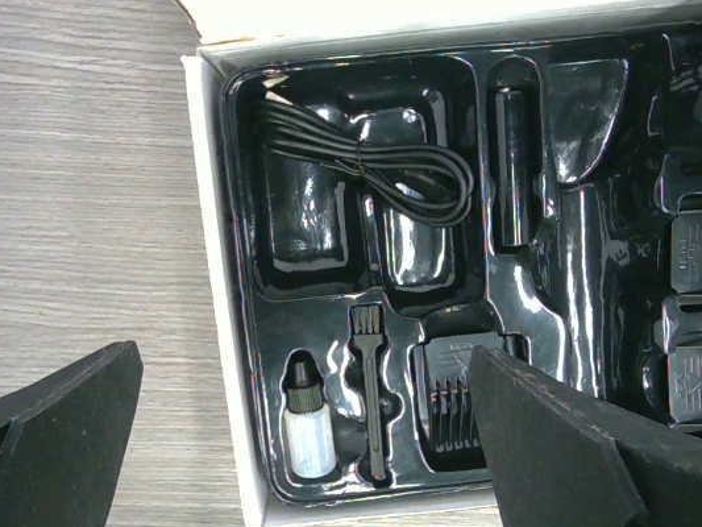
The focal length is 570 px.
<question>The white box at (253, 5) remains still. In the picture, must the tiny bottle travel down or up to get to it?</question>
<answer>Up.</answer>
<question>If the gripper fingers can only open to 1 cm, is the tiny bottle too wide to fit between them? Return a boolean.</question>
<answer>True</answer>
